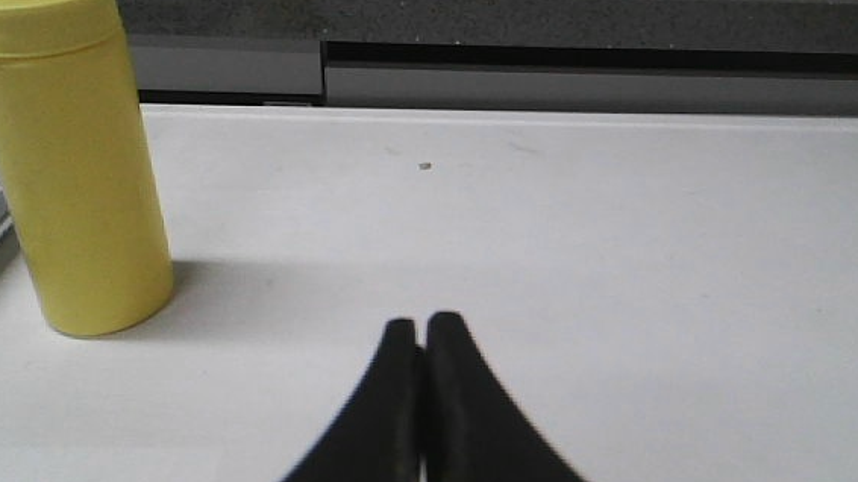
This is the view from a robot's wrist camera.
In the tool frame, the up-or-down offset from the tool line to the bottle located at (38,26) is 0.02 meters up.
The left/right displacement of the bottle relative to the tool tip is 0.15 meters to the left.
The gripper's remaining advance to be level with the bottle is 0.19 meters.
